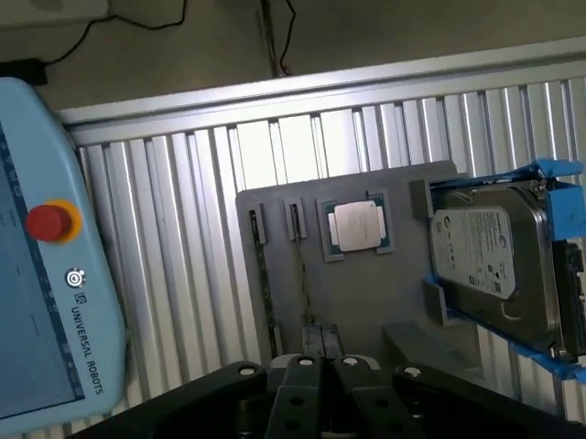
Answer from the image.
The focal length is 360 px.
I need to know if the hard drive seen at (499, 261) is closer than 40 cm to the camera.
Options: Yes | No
Yes

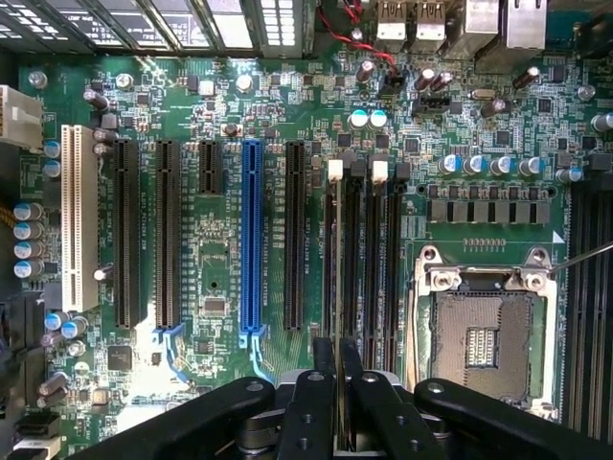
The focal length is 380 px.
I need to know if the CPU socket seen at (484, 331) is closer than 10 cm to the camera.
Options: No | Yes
No

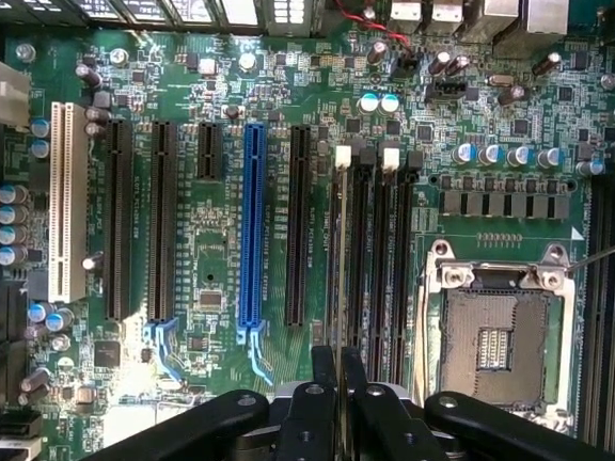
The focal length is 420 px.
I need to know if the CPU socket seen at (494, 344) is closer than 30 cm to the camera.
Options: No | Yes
Yes

